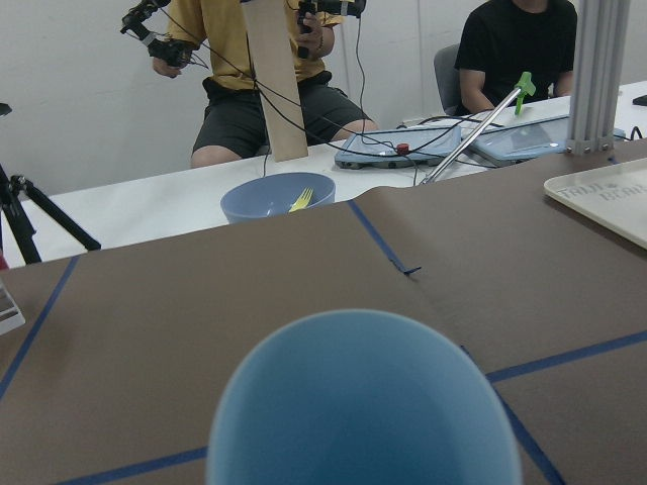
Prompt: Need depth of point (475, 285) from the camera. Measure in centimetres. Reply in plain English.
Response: Point (475, 285) appears at a camera distance of 47.5 cm.

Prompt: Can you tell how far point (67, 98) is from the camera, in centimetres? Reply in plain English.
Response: Point (67, 98) sits 222.6 cm from the camera.

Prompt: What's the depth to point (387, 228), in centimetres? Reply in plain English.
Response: The range from the camera to point (387, 228) is 61.0 cm.

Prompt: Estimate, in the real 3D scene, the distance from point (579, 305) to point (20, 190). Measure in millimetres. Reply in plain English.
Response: Point (20, 190) lies at a distance from point (579, 305) of about 812 mm.

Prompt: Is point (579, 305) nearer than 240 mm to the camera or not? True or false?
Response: False.

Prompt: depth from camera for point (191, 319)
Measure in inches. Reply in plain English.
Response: The estimated depth of point (191, 319) from the camera is 19.2 in.

